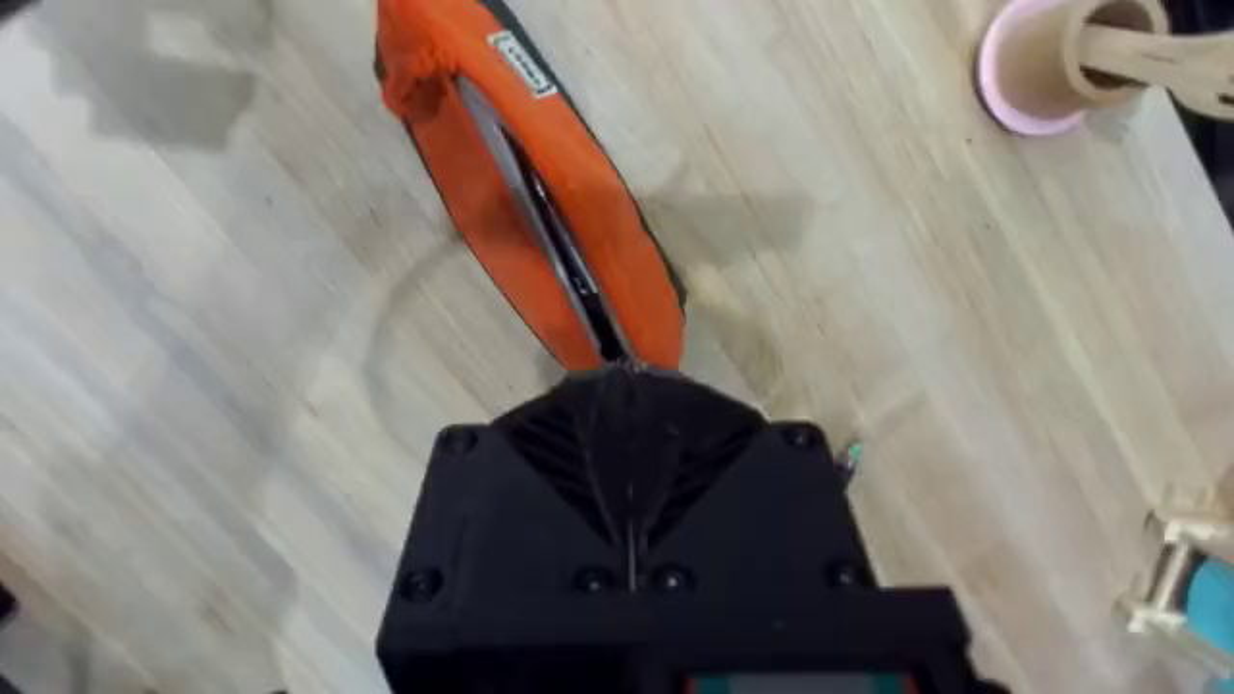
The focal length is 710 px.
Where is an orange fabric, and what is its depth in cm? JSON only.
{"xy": [434, 31], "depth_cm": 29.0}
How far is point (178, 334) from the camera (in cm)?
38.5
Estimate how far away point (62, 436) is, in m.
0.386
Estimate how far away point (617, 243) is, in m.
0.324
